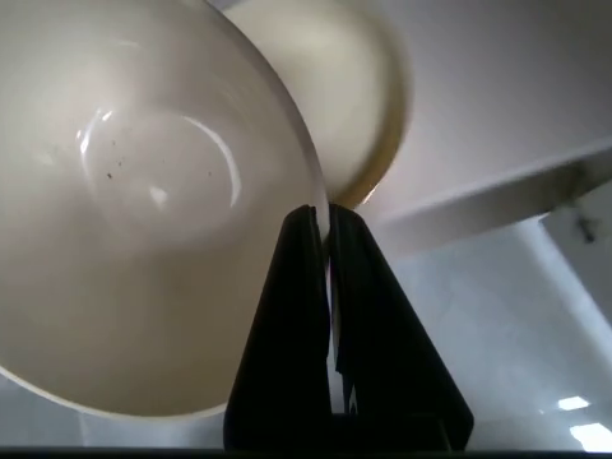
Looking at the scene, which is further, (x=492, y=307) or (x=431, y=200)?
(x=492, y=307)

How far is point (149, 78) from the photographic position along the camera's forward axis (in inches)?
6.56

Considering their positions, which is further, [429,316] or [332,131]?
[429,316]

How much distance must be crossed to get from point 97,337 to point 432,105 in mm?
184

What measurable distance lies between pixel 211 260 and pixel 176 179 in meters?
0.039

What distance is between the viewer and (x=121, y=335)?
0.179 m

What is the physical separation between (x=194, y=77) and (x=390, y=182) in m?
0.100

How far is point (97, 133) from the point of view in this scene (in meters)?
0.183

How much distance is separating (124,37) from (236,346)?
4.97 inches

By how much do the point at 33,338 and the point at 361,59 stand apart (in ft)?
0.654

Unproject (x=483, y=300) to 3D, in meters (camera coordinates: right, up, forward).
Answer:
(0.237, -0.095, 0.566)

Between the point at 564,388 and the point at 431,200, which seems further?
the point at 564,388

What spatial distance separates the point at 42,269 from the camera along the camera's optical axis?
17.8 centimetres

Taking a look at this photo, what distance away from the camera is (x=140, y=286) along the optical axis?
7.40 inches

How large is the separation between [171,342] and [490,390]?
51.5 cm

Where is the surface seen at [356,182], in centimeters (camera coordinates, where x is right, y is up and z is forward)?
(2.5, 2.3, 20.8)

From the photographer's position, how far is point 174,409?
15.7 cm

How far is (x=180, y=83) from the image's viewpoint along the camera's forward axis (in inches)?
6.48

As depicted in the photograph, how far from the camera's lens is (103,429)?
0.725m

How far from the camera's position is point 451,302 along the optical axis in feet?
1.900

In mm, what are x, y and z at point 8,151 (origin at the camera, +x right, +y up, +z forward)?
(-126, 33, 171)
